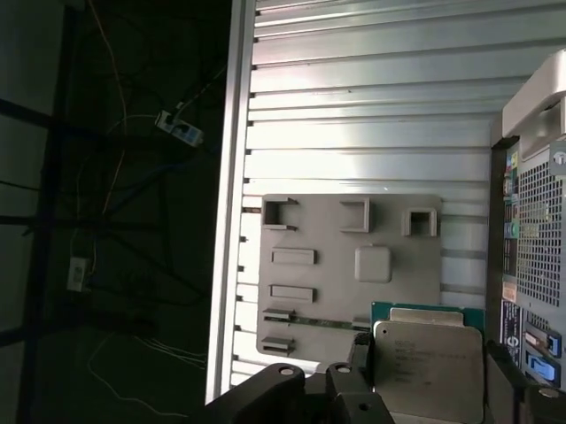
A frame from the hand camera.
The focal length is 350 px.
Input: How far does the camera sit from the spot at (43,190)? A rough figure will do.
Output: ~1.7 meters
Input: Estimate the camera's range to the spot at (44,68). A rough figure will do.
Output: ~1.5 meters
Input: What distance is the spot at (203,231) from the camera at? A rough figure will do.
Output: ~1.4 meters
